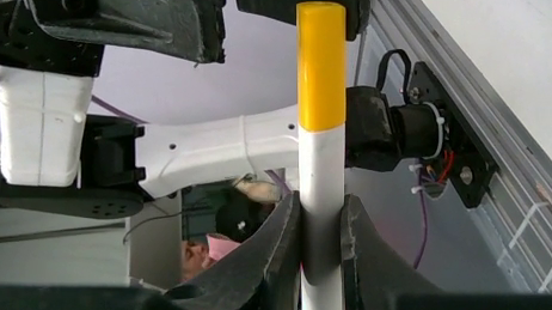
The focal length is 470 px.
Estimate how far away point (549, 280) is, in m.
0.40
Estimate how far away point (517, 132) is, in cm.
42.9
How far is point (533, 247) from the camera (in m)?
0.42
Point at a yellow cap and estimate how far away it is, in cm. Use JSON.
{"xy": [322, 61], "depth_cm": 11.2}
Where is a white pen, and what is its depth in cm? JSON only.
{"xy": [320, 171], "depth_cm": 12.4}
